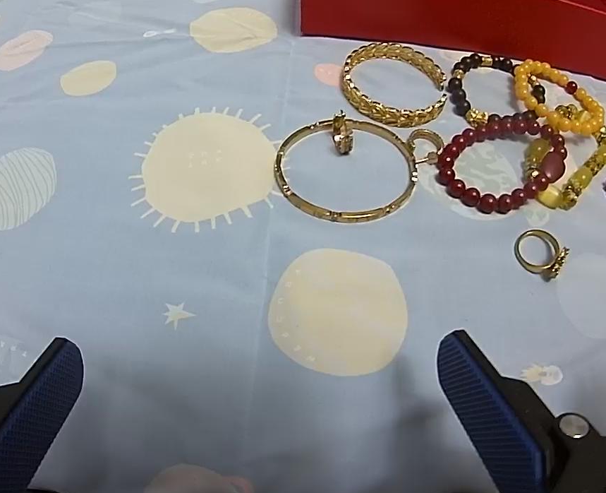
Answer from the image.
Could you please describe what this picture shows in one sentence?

Gold-colored bangles, rings and beaded bracelets lie on a light blue cloth printed with suns, stars and planet-like shapes, with a red object at the top edge and two open gripper fingers in the foreground.

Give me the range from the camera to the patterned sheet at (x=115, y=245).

approximately 162 millimetres

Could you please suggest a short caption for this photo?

Jewelry on a patterned cloth

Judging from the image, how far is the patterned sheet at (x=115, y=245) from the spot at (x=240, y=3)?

approximately 189 millimetres

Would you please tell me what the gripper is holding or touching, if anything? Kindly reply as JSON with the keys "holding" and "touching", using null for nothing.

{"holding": null, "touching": null}

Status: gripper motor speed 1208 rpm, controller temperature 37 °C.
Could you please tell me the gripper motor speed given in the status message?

1208 rpm

